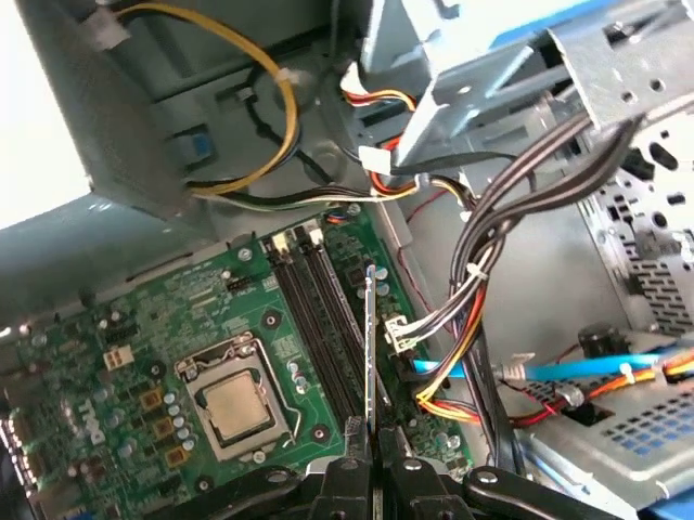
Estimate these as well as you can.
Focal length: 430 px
how far away is the point at (61, 153) from the point at (188, 488)
Measure in metres. Tell me briefly.
Answer: I get 0.214 m.
is the point at (536, 27) further away than 0.05 m from cam
Write 1 for yes and 0 for no.
Answer: 1
Distance of the point at (128, 151) from the lens? Measure in metres. Tell me briefly.
Answer: About 0.171 m.
